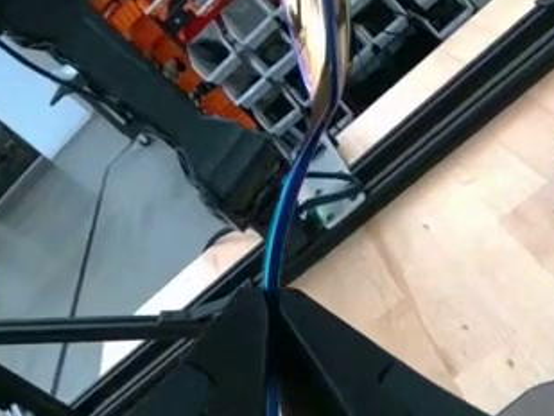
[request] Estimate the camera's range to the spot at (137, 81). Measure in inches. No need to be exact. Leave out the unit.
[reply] 20
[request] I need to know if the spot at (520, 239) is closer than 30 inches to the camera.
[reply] Yes.
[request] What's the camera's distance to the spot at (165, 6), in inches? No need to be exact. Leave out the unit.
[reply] 85
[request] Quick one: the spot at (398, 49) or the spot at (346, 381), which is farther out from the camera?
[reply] spot at (398, 49)
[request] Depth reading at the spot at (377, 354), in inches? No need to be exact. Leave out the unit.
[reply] 3
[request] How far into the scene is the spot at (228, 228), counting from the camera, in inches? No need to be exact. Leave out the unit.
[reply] 30
